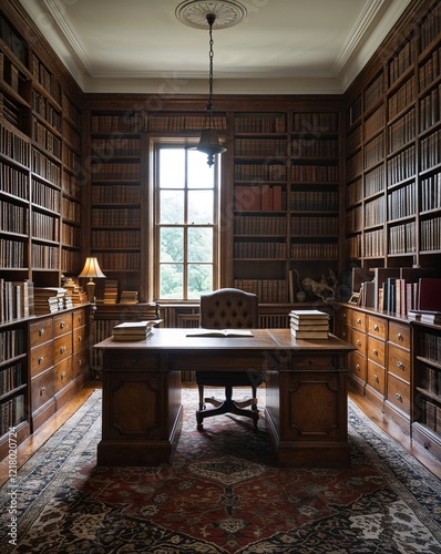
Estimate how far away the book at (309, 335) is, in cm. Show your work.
Edges: (291, 333), (328, 336)
Real span ~ 25.5 cm
Span in the image = sqrt((328 - 291)**2 + (336 - 333)**2) = 37 px
Focal length ~ 470 px
Depth = focal length * real span / span in the image = 470 * 25.5 / 37 = 323.9 cm
